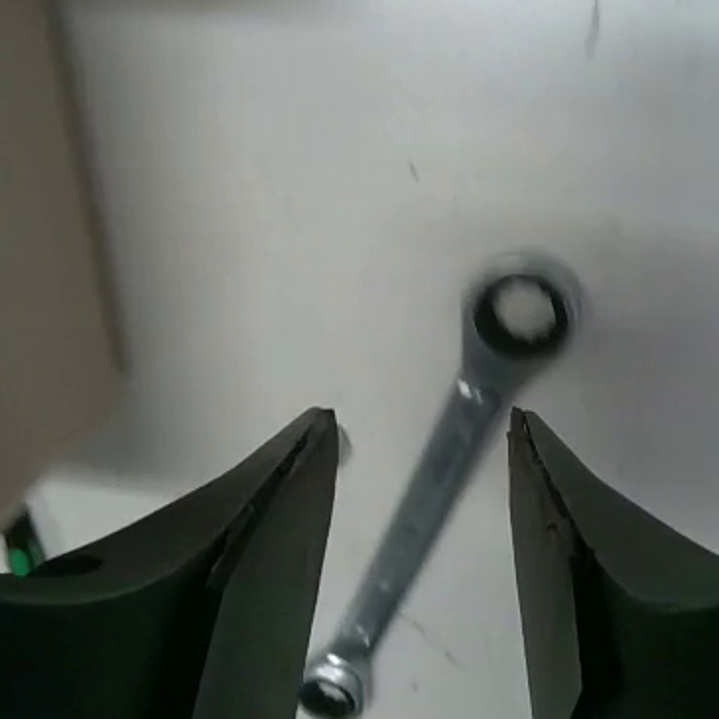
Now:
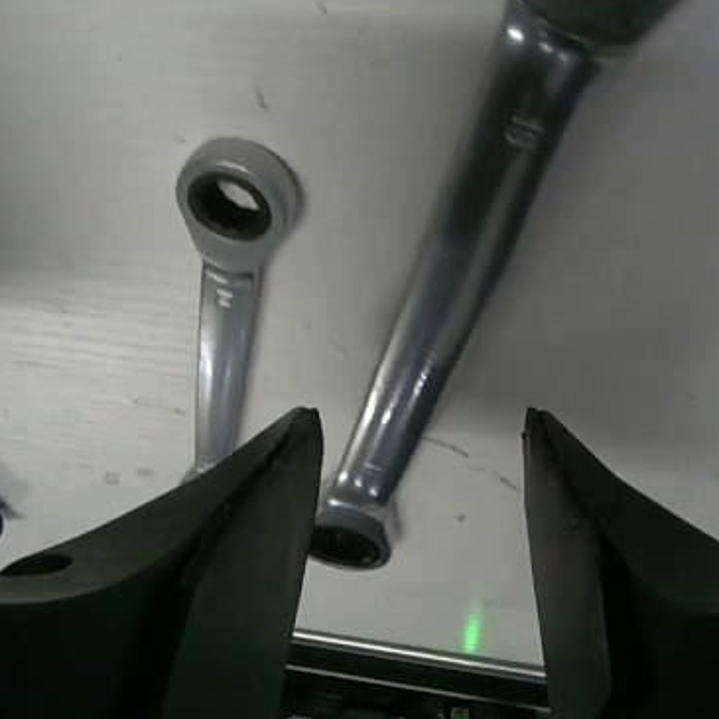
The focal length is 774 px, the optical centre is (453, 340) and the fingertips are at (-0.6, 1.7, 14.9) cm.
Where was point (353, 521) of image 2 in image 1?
[341, 673]
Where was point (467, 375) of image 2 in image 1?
[431, 563]
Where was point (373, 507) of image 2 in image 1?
[357, 662]
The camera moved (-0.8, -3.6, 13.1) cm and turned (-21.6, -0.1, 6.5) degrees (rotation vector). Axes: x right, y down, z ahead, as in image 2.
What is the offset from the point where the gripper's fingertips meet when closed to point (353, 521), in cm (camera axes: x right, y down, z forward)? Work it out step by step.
In image 1: (341, 673)
Lens distortion: small
Without the rotation = (341, 673) rotated by (21.6, 0.1, -6.5) degrees = (371, 373)
Shift in y = 373 − 521 = -148 px
Pixels from centre = 373 − 340 = 33 px
Depth = (focal length × move down − pixels from centre × move ahead) / shift = (774 × (-3.6) − 33 × 13.1) / (-148) = (-2786.4 − 432.3) / (-148) = -3218.7 / (-148) = 21.7 cm
Right of the camera = (x − centre x) × depth / focal length = (353 − 453) × 21.7 / 774 = -2.8 cm
Down from the camera = (y − centre y) × depth / focal length = (521 − 340) × 21.7 / 774 = 5.1 cm
Offset = (right, down, depth) − fingertips = (-2.8, 5.1, 21.7) − (-0.6, 1.7, 14.9) = (-2.2, 3.4, 6.8) cm
If I closed now, would that point be between the fingertips? no
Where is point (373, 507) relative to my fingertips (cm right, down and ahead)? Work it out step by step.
In image 1: (357, 662)
Lens distortion: small
Without the rotation = (357, 662) rotated by (21.6, 0.1, -6.5) degrees = (384, 362)
Shift in y = 362 − 507 = -145 px
Pixels from centre = 362 − 340 = 22 px
Depth = (focal length × move down − pixels from centre × move ahead) / shift = (774 × (-3.6) − 22 × 13.1) / (-145) = (-2786.4 − 288.2) / (-145) = -3074.6 / (-145) = 21.2 cm
Right of the camera = (x − centre x) × depth / focal length = (373 − 453) × 21.2 / 774 = -2.2 cm
Down from the camera = (y − centre y) × depth / focal length = (507 − 340) × 21.2 / 774 = 4.6 cm
Offset = (right, down, depth) − fingertips = (-2.2, 4.6, 21.2) − (-0.6, 1.7, 14.9) = (-1.6, 2.9, 6.3) cm
If I closed now, would that point be between the fingertips? no
